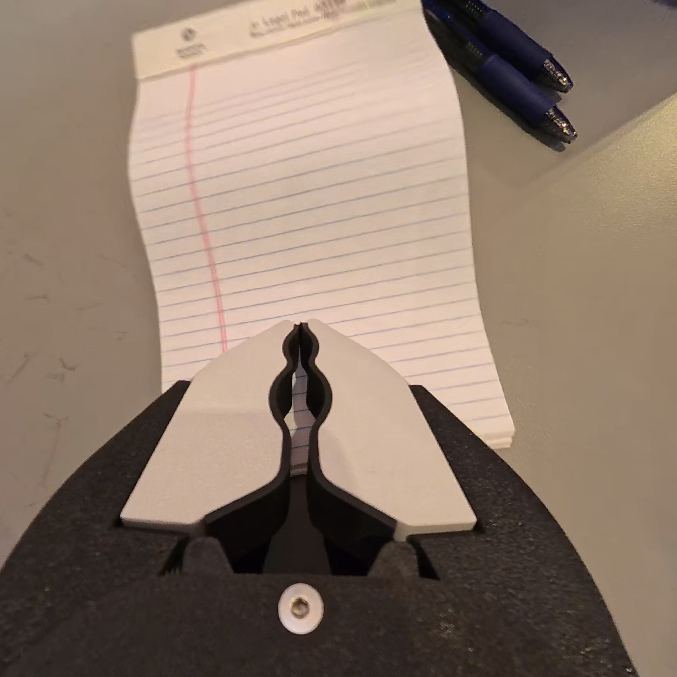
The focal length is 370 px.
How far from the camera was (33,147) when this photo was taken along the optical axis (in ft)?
0.580

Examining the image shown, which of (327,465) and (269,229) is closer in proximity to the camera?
(327,465)

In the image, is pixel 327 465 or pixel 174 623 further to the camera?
pixel 327 465

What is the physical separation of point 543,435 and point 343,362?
86 mm

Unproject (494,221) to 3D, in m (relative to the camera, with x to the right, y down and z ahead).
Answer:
(0.065, -0.050, 0.169)

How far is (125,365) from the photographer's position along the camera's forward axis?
146 mm

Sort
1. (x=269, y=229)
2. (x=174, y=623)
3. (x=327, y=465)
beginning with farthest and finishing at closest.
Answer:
(x=269, y=229) > (x=327, y=465) > (x=174, y=623)

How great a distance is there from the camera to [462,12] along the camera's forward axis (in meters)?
0.195

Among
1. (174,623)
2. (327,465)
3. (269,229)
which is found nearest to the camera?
(174,623)

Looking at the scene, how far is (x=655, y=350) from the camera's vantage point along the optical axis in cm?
15.3

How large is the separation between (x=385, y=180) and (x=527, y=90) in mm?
73

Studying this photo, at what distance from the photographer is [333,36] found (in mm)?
200

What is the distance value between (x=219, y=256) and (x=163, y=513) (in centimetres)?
12.2

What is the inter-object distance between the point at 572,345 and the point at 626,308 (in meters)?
0.027

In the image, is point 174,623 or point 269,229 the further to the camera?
point 269,229

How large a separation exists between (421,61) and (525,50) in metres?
0.046

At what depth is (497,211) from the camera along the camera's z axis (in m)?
0.170

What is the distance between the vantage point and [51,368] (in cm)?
14.4

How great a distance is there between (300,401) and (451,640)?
0.332 feet

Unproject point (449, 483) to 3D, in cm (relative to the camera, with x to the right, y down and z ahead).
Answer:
(2.1, 2.8, 7.3)

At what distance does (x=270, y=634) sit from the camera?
0.149ft

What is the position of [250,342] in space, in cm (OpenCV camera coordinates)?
(-2.7, 0.2, 10.9)

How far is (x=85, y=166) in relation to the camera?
17.4 cm
